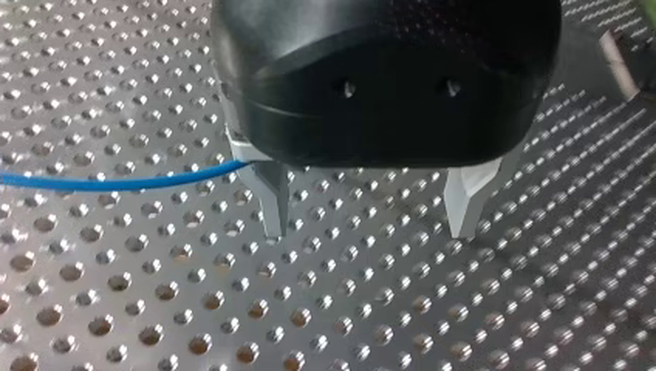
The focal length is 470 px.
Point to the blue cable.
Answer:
(116, 183)

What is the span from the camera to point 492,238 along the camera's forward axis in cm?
27.2

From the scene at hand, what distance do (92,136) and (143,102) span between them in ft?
0.127

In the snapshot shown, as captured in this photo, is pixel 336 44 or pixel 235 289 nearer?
pixel 336 44

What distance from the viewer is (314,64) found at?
2.90 inches

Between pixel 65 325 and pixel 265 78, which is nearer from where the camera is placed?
pixel 265 78

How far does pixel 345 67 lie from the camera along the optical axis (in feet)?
0.242

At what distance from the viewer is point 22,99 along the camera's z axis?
0.250 metres

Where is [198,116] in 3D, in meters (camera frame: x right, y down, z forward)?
(-0.078, -0.048, 0.272)

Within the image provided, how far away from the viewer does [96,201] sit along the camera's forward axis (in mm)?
223

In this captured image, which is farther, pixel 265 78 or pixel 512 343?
pixel 512 343

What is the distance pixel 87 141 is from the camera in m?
0.244

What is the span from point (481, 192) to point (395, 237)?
10.6cm

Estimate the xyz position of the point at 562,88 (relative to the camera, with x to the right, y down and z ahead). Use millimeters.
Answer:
(194, -94, 400)

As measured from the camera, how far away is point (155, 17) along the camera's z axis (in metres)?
0.319

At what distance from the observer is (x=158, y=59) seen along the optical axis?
0.296 m

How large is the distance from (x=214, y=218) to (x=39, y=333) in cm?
8.5

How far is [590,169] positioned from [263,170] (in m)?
0.277
